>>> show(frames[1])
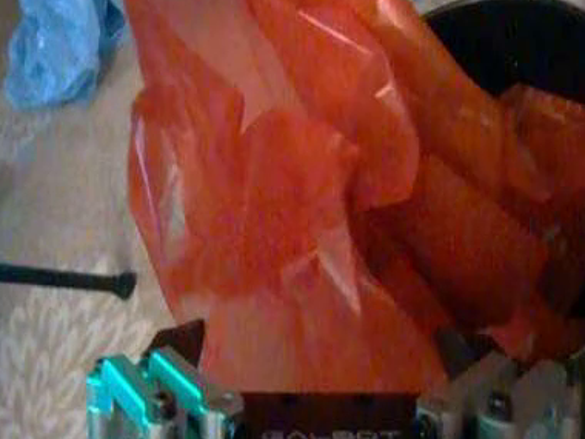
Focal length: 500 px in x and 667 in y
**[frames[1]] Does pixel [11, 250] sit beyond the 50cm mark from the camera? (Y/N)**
Y

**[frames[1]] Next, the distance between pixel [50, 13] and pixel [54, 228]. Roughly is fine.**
37cm

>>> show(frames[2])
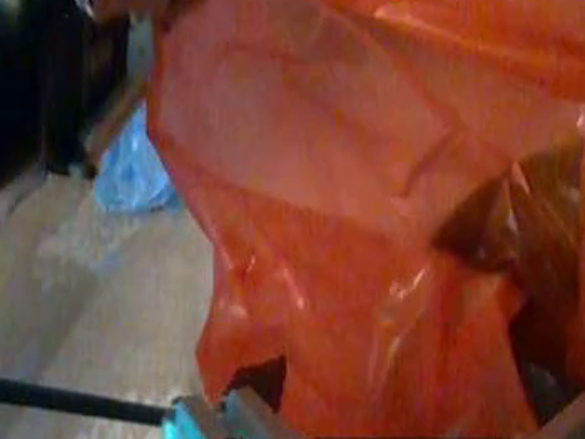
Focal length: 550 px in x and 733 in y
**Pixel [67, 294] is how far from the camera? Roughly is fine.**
119cm

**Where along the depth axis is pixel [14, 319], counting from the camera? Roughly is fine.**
126cm

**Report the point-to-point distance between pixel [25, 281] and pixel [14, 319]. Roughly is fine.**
9cm

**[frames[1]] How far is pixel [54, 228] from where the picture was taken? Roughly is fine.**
92cm

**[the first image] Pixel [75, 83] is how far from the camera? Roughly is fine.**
102cm

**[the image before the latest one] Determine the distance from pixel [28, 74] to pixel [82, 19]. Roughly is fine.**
18cm

